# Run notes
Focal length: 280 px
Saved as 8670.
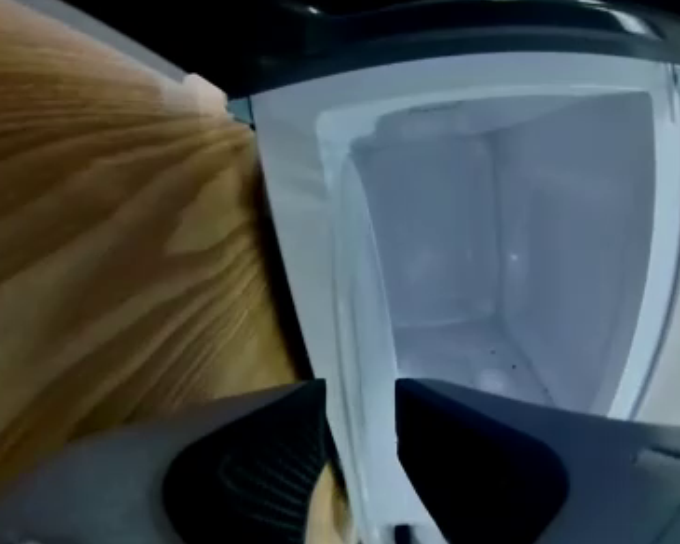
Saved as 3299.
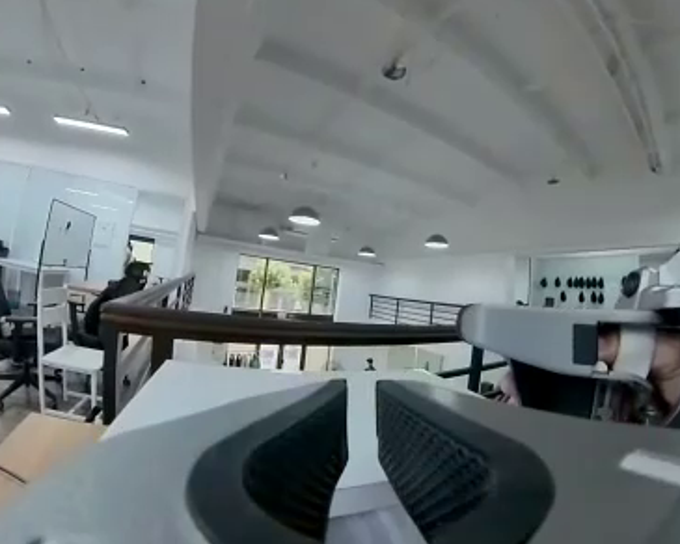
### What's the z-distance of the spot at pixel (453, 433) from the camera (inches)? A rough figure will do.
Estimated at 3 inches.

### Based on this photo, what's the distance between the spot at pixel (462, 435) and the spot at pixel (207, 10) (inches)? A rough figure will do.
Around 57 inches, point to point.

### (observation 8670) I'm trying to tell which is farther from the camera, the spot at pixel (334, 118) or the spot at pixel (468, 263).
I think the spot at pixel (468, 263).

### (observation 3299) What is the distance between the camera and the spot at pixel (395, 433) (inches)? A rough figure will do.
Around 4 inches.

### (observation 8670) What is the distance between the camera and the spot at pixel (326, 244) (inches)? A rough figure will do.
Close to 5 inches.

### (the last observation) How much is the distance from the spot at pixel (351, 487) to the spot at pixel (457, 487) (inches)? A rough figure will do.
6 inches

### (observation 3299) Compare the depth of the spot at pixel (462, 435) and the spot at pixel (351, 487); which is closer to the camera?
The spot at pixel (462, 435) is in front.

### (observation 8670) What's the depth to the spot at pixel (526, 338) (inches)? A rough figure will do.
Roughly 12 inches.

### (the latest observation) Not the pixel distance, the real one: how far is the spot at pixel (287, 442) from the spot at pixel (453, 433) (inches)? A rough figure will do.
About 2 inches apart.

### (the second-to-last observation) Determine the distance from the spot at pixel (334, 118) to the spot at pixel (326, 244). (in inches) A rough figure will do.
About 2 inches apart.

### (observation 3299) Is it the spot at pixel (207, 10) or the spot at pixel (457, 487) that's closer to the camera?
The spot at pixel (457, 487) is nearer.

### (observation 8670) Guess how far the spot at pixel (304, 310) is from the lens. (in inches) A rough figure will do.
That's 5 inches.

